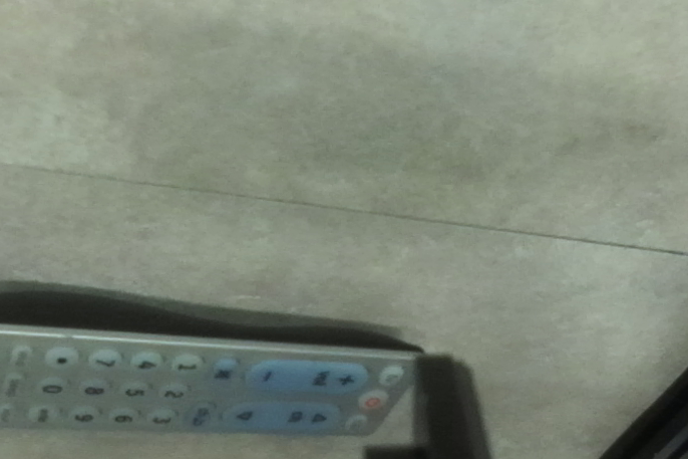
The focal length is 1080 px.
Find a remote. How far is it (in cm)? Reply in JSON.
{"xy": [46, 360], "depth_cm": 30.3}
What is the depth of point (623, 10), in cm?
26.9
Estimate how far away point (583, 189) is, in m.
0.32
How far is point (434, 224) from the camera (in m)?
0.32
